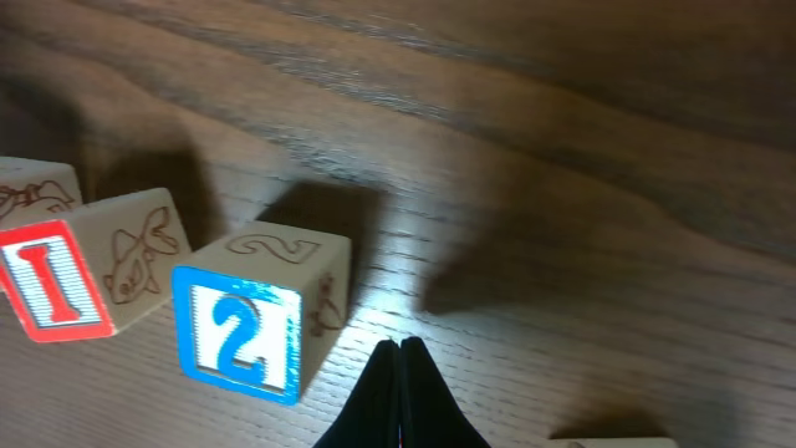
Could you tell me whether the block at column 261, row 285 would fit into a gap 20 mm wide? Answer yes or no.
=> No.
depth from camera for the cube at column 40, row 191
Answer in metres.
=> Roughly 0.111 m.
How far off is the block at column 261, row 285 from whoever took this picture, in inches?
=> 3.1 in, roughly.
